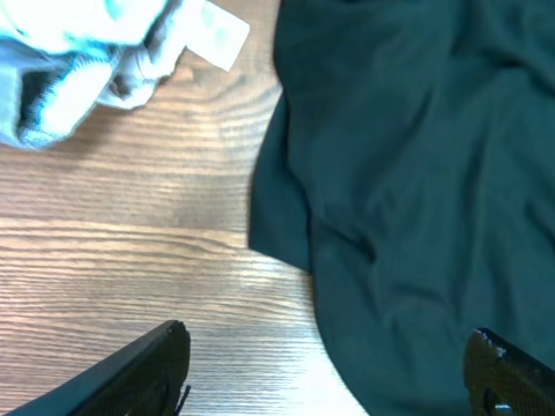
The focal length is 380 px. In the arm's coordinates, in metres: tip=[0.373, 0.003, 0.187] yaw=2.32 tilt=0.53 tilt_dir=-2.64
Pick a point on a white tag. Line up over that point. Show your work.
White tag: pixel (219, 35)
Where the gripper would land: (291, 268)
Error right in the picture ≈ -0.059 m
Error up in the picture ≈ 0.176 m
Picture right, in the arm's axes = (cos(yaw), sin(yaw)) = (cos(2.32), sin(2.32)) = (-0.681, 0.732)
Picture up, in the arm's axes = (-sin(yaw), cos(yaw)) = (-0.732, -0.681)
Move = error right × picture right + error up × picture up = -0.059 × (-0.681, 0.732) + 0.176 × (-0.732, -0.681) = (-0.089, -0.163) m
New position = tip + move = (0.373, 0.003) + (-0.089, -0.163) = (0.284, -0.160) m
Length of the move = √((-0.089)² + (-0.163)²) = 0.186 m
Already lined up (within 0.02 m)? 0.186 ≥ 0.02, so no
